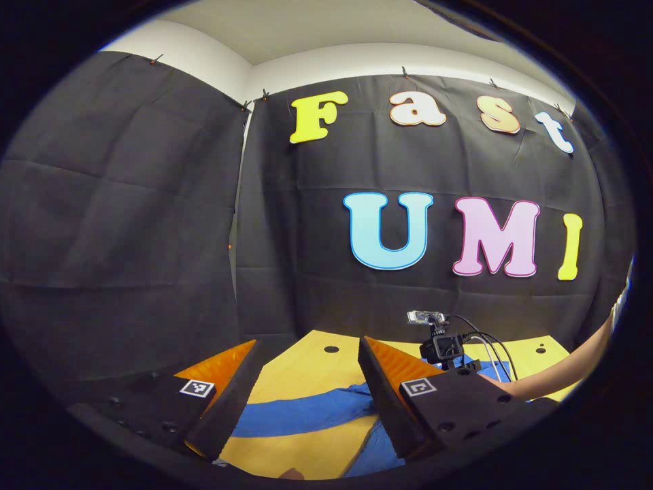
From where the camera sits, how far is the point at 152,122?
20.30 inches

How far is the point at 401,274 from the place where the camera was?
0.777 m

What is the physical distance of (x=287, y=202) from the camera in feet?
3.081

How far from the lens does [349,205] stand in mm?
837

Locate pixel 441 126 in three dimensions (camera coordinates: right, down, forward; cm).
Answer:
(47.5, -54.0, 67.0)

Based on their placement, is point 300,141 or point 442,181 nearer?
point 442,181

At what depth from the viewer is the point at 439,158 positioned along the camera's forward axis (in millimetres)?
693

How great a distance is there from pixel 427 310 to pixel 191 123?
4.455 ft

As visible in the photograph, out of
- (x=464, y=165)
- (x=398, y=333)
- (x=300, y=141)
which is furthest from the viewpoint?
(x=300, y=141)

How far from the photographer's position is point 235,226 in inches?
38.49

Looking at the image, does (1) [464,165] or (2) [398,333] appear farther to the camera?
(2) [398,333]

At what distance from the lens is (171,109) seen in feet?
1.916

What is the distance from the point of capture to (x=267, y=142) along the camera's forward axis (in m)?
0.957

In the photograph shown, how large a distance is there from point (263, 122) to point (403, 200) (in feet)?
2.787

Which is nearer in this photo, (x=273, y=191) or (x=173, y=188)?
(x=173, y=188)

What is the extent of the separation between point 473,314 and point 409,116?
3.064 feet

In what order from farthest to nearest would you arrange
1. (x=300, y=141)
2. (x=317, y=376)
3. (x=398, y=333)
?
1. (x=300, y=141)
2. (x=398, y=333)
3. (x=317, y=376)

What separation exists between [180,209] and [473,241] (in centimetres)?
112.4

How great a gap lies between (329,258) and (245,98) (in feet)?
4.065

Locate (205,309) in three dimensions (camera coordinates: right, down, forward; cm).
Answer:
(-51.4, 31.5, 79.3)

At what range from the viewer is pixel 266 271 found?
3.166 feet

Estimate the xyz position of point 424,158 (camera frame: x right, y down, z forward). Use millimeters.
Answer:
(380, -373, 718)

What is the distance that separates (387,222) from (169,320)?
93.7 centimetres
